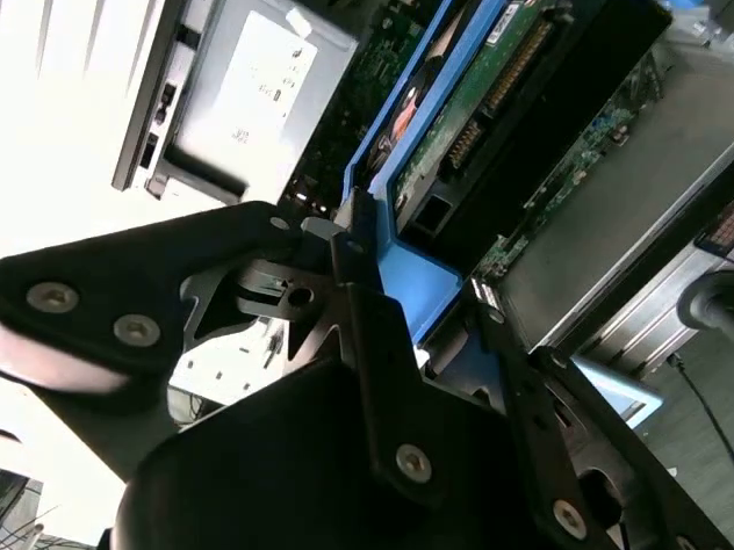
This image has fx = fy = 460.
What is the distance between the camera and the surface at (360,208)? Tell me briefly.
Close to 145 millimeters.
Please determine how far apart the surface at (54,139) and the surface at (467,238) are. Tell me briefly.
Somewhere around 484 millimeters.
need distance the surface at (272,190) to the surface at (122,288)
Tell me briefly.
Close to 249 millimeters.
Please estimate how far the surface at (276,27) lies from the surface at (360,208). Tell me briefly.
Best guess: 176 millimeters.
